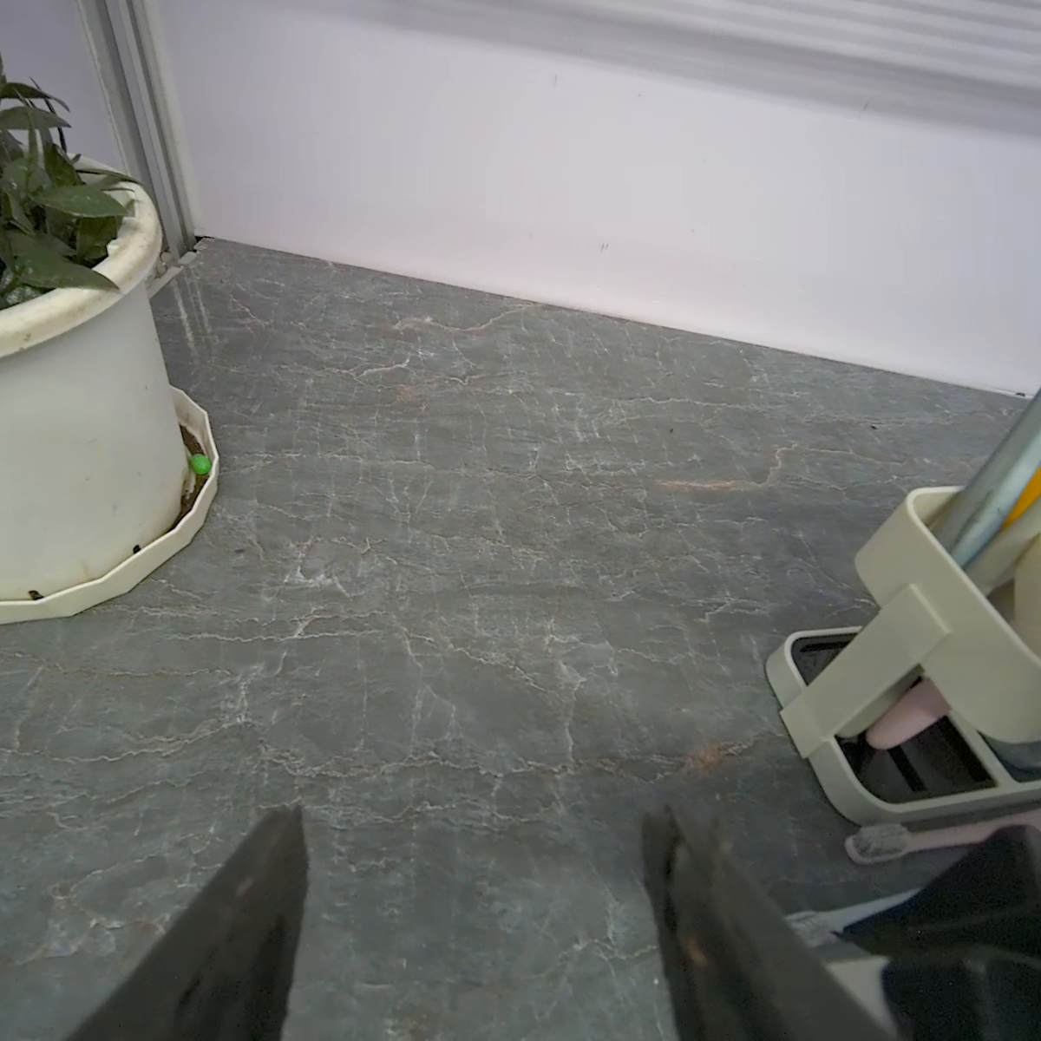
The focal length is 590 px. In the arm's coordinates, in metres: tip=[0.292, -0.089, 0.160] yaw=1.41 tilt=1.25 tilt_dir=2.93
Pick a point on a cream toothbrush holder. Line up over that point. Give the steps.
Cream toothbrush holder: at (918, 644)
Where the gripper would land: (411, 993)
Offset right in the picture ≈ 0.172 m
Offset up in the picture ≈ 0.085 m
Picture right, in the arm's axes = (cos(yaw), sin(yaw)) = (cos(1.41), sin(1.41)) = (0.160, 0.987)
Picture up, in the arm's axes = (-sin(yaw), cos(yaw)) = (-0.987, 0.160)
Move = offset right × picture right + offset up × picture up = 0.172 × (0.160, 0.987) + 0.085 × (-0.987, 0.160) = (-0.056, 0.183) m
Target = tip + move = (0.292, -0.089) + (-0.056, 0.183) = (0.236, 0.094) m
Distance to move = √((-0.056)² + 0.183²) = 0.191 m
Lined up before the move (within 0.02 m)? 0.191 ≥ 0.02, so no
